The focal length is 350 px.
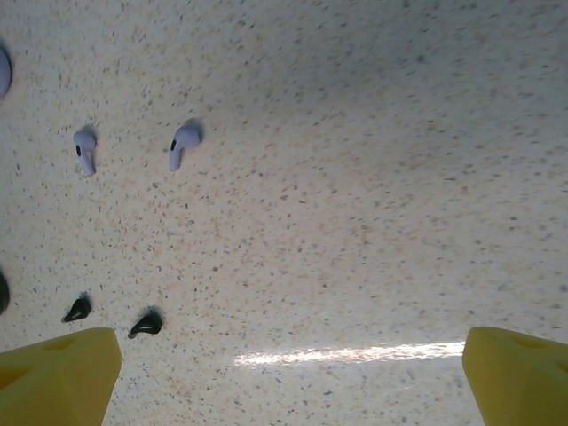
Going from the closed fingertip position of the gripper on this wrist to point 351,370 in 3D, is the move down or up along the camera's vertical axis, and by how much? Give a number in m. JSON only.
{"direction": "down", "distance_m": 0.063}

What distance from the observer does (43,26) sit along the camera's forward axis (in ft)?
0.87

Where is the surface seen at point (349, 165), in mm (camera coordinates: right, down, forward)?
(38, -30, 208)

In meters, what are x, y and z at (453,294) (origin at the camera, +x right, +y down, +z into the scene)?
(0.096, 0.044, 0.197)

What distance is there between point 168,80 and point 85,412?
0.700 ft

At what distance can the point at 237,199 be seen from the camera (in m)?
0.23

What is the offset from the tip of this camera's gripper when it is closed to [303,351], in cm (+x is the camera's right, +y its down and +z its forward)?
(1.1, 5.4, 13.5)

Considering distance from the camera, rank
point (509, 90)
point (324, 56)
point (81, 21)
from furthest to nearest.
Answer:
point (81, 21) > point (324, 56) > point (509, 90)

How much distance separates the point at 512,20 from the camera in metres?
0.18

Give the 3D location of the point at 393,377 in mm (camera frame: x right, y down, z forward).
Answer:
(66, 99, 212)

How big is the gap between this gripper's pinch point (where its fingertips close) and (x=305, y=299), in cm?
13.3

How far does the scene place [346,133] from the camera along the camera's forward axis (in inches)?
8.12

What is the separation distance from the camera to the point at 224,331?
0.801ft

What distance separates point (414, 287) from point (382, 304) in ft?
0.07

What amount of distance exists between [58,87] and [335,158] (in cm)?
22.5

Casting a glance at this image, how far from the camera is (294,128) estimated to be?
21.5 cm

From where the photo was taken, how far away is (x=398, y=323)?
20.8 centimetres

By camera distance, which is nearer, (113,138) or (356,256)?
(356,256)

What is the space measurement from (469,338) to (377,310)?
0.12 m

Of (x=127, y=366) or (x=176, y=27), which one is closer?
(x=176, y=27)

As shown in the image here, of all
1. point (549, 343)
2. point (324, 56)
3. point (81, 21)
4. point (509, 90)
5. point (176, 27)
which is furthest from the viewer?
point (81, 21)

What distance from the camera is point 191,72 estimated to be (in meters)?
0.23

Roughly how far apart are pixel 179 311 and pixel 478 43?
25.1cm

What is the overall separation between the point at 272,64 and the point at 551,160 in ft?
0.54

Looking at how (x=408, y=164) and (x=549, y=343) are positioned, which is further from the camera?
(x=408, y=164)

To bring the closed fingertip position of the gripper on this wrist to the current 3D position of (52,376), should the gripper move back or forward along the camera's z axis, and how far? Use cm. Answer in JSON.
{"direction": "back", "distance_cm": 2.4}

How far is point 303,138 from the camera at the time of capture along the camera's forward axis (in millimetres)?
214
